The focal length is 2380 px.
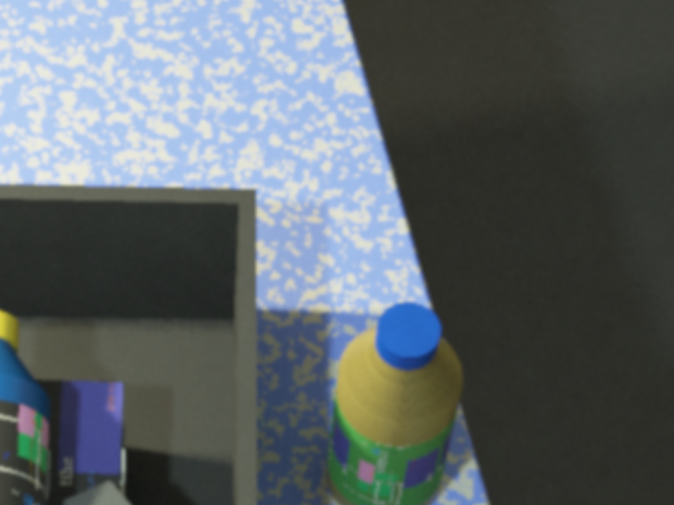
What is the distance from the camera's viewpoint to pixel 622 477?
213.0 cm

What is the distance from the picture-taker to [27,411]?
43.56 inches

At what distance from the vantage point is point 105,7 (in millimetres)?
1394

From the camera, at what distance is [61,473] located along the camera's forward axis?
3.784ft

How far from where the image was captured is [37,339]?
127.3cm
